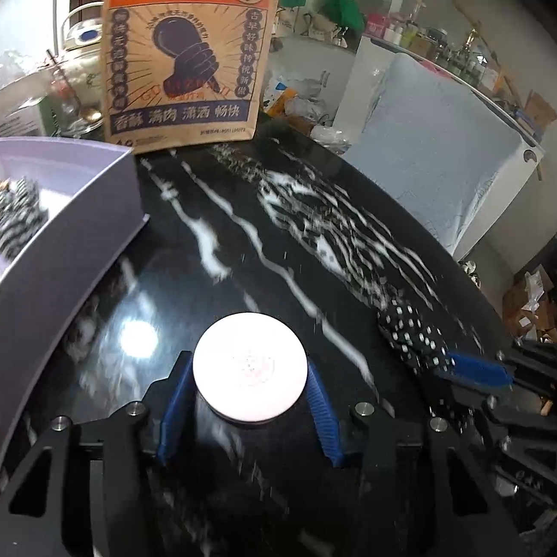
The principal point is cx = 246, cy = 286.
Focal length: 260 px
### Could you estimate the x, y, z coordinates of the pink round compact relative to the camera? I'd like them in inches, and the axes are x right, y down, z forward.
(0.0, 1.1, 4.2)

